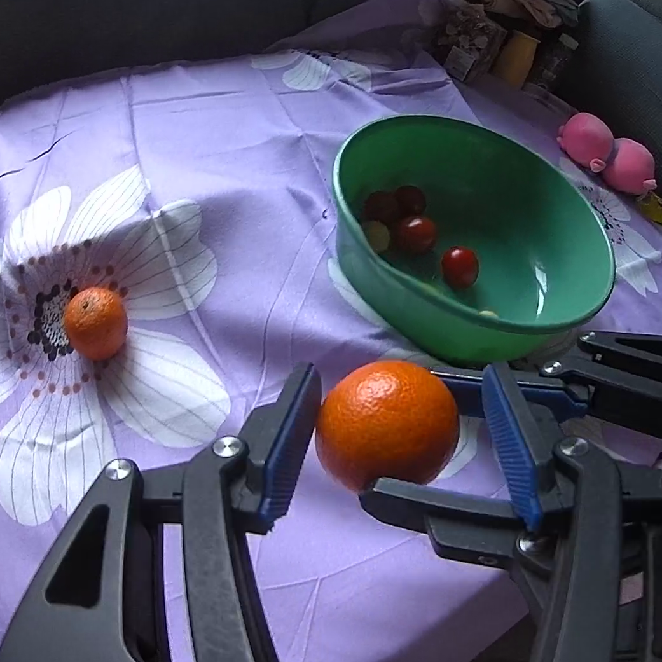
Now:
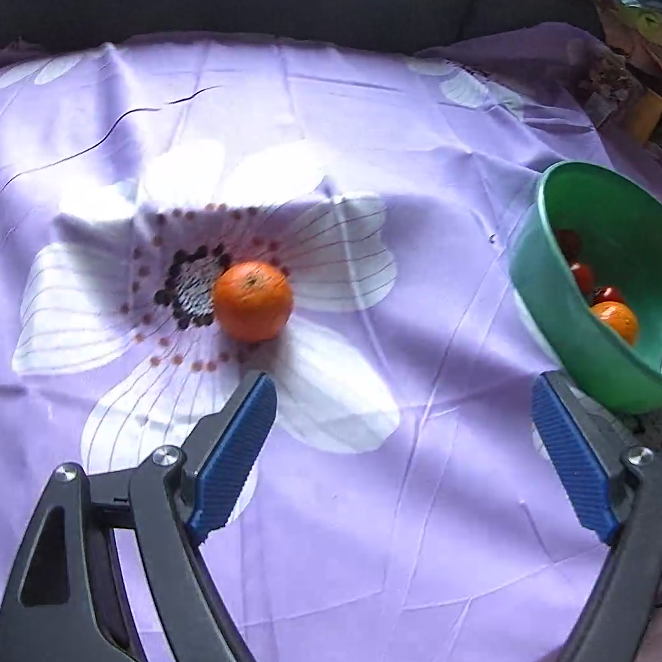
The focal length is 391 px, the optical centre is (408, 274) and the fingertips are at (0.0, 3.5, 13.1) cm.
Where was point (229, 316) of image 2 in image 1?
[76, 341]
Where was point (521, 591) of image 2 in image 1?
[377, 567]
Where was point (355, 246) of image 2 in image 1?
[177, 253]
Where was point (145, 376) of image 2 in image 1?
[31, 407]
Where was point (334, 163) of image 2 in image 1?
[161, 179]
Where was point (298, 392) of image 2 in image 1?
[143, 397]
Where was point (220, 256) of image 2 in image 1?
[70, 290]
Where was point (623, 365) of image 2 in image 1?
[446, 319]
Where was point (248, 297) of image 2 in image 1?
[82, 320]
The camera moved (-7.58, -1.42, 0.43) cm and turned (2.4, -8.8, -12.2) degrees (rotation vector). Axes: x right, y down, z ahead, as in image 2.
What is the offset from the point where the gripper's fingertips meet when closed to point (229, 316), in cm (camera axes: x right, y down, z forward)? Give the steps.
Same point in image 1: (76, 341)
Lens distortion: too large to triangulate
Depth ≈ 17.7 cm
Right of the camera ≈ -8.8 cm
Down from the camera ≈ 2.1 cm
Offset = (right, down, depth) - fingertips = (-8.8, 2.1, 17.7) - (0.0, 3.5, 13.1) = (-8.8, -1.4, 4.6) cm
Between the fingers? no
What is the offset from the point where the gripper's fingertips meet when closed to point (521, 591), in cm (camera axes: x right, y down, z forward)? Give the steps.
Same point in image 1: (377, 567)
Lens distortion: too large to triangulate
Depth ≈ 13.6 cm
Right of the camera ≈ 5.5 cm
Down from the camera ≈ 15.3 cm
Offset = (right, down, depth) - fingertips = (5.5, 15.3, 13.6) - (0.0, 3.5, 13.1) = (5.5, 11.8, 0.5) cm
Between the fingers? no
